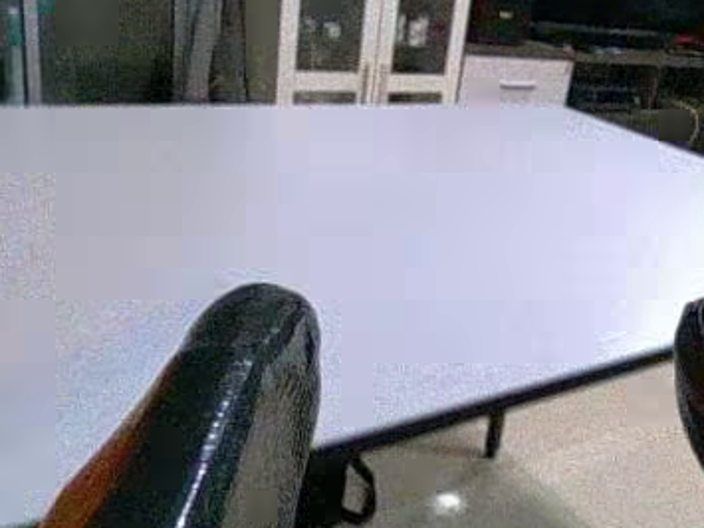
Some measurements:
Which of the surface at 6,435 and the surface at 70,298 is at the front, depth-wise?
surface at 6,435
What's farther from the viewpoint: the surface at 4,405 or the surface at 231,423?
surface at 4,405
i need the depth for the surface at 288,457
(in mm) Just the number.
82
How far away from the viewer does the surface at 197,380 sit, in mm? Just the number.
74
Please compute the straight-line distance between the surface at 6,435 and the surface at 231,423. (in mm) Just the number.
354
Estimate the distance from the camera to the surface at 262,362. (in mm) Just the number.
78
